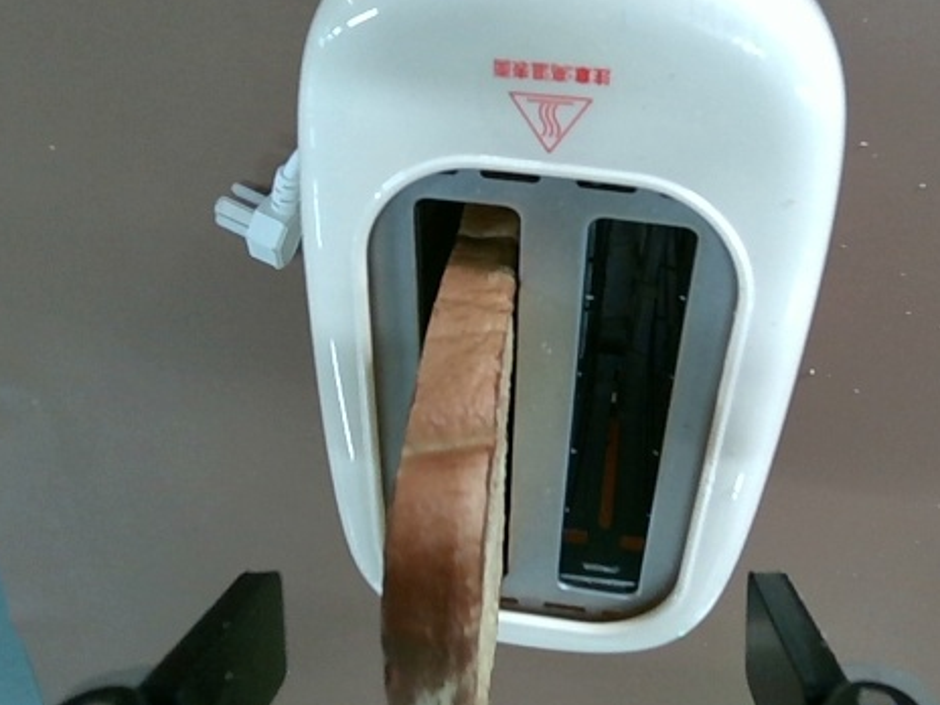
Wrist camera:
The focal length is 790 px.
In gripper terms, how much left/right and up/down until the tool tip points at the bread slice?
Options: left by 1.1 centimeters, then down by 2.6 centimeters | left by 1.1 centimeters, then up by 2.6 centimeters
left by 1.1 centimeters, then up by 2.6 centimeters
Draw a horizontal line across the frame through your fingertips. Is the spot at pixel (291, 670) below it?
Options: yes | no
yes
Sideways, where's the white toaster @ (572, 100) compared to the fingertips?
Right by 1.1 centimeters.
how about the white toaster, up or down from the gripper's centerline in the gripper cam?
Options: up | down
up
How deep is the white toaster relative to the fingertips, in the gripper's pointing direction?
0.7 centimeters.
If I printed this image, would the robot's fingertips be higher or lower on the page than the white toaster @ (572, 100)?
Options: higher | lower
lower
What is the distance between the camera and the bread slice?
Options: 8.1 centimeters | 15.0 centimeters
15.0 centimeters
